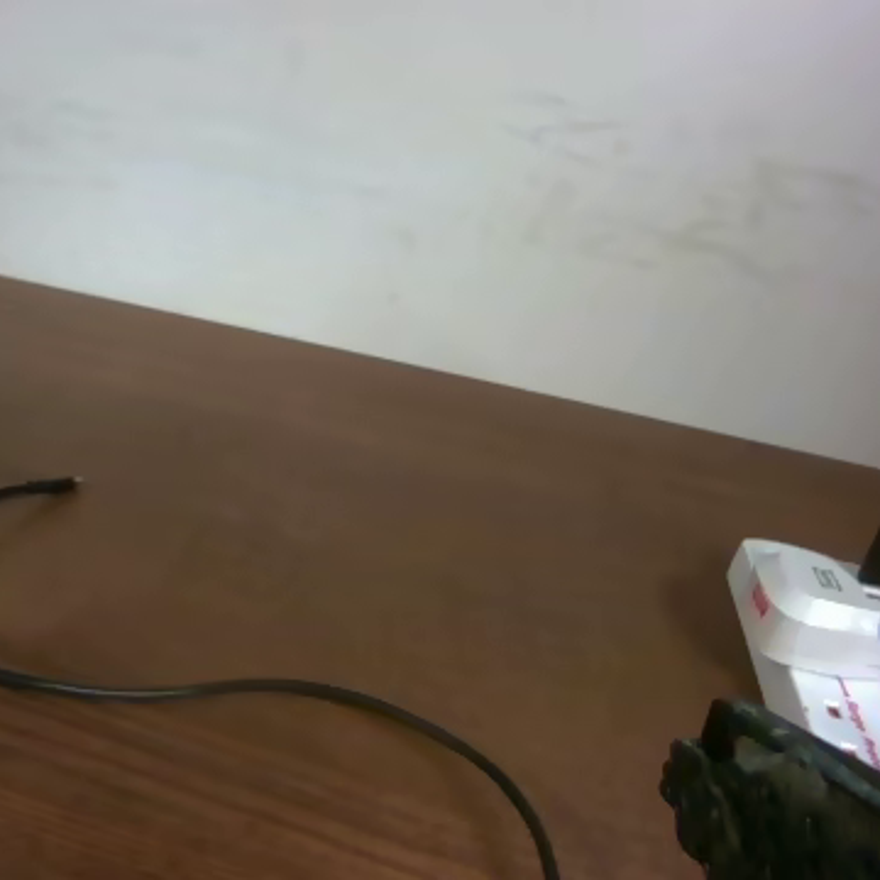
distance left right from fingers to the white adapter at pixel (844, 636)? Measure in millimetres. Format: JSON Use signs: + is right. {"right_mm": 213}
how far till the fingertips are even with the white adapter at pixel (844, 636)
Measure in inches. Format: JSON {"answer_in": 7.5}
